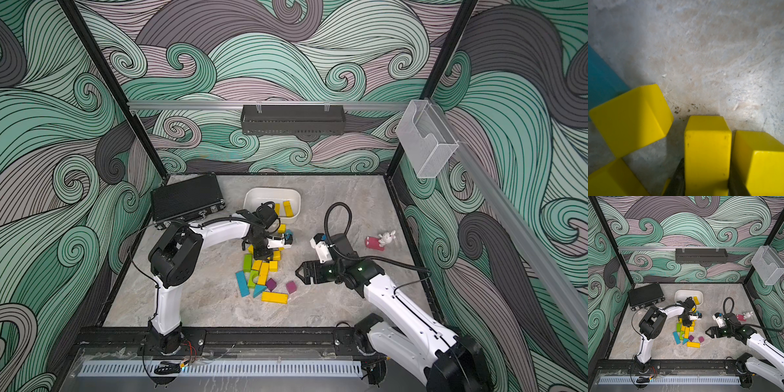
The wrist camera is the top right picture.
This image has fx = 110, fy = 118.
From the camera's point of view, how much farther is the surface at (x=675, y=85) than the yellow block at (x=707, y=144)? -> 2.7 cm.
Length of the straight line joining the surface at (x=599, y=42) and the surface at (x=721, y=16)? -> 8.9 cm.
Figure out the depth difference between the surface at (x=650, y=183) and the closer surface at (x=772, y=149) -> 4.2 cm.
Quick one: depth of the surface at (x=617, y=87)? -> 8.0 cm.
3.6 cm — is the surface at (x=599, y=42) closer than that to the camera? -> No.
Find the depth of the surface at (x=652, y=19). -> 8.4 cm.
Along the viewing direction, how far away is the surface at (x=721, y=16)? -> 7.9 cm.
